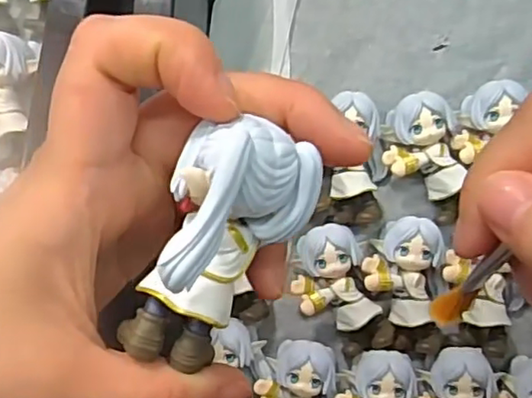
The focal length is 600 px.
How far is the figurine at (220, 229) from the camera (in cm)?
13.4
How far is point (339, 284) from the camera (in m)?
0.275
